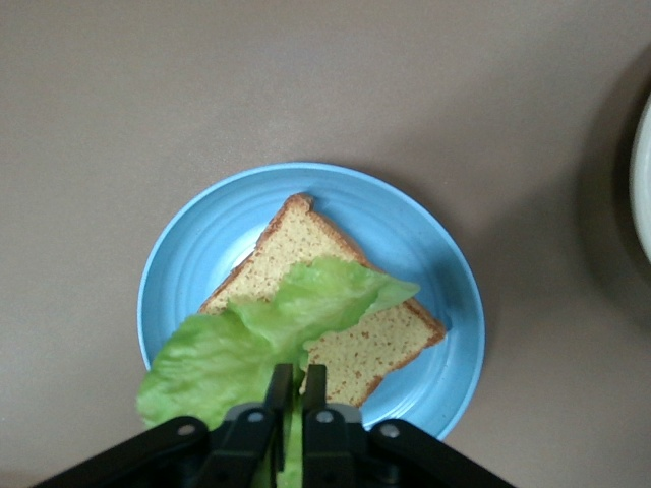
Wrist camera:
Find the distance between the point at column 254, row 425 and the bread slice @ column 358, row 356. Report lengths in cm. 12.2 centimetres
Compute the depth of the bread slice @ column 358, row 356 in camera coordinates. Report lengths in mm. 228 millimetres
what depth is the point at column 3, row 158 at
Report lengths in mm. 254 millimetres
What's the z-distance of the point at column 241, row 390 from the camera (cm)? 15.8 centimetres
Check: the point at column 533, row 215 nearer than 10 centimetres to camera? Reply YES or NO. NO
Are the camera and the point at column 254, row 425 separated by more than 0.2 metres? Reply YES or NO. NO
